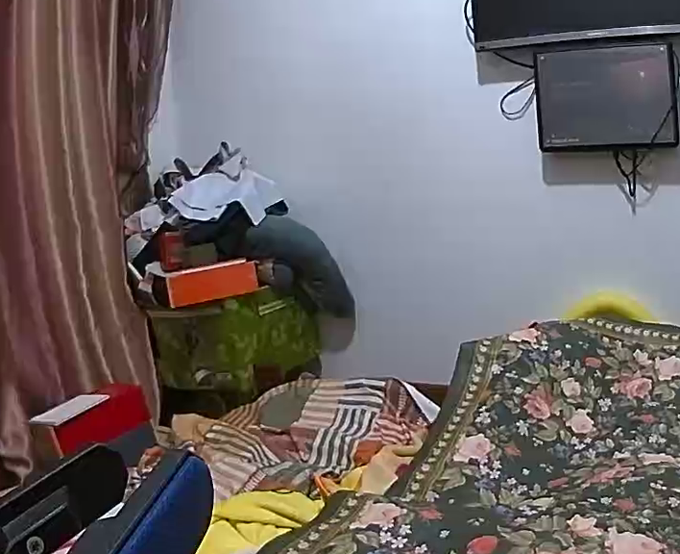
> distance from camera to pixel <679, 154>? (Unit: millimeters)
~1406 mm.
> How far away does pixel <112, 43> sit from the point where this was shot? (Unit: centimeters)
~205 cm.
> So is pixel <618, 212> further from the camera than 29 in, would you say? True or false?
True.
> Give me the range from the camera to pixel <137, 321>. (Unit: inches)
~77 in.
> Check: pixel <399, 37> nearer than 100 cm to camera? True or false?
False.
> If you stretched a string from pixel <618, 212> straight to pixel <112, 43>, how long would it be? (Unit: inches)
~74 in.
